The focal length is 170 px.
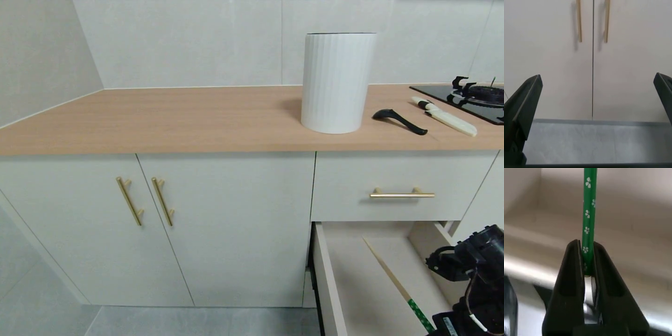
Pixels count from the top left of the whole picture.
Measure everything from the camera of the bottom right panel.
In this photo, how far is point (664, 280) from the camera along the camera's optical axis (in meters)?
0.205

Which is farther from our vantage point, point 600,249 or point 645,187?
point 645,187

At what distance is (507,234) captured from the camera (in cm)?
20.1

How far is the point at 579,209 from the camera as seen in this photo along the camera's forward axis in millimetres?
299

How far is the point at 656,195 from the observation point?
0.279 m

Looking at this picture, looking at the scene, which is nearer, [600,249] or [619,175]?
[600,249]

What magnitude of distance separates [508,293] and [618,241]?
0.215m

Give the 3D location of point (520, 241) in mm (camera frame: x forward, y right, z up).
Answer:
(198, -84, 13)

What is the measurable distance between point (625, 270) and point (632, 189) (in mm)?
150

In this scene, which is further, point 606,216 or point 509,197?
point 606,216

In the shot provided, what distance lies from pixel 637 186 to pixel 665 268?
0.466ft

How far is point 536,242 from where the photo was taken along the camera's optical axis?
20.2 centimetres

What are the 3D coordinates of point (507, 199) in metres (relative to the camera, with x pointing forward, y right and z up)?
(0.212, -0.108, 0.071)

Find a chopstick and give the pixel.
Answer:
(588,205)

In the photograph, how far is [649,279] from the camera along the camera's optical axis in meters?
0.201

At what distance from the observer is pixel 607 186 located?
283 mm

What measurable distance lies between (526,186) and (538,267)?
0.151m

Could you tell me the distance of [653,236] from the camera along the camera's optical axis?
12.24 inches
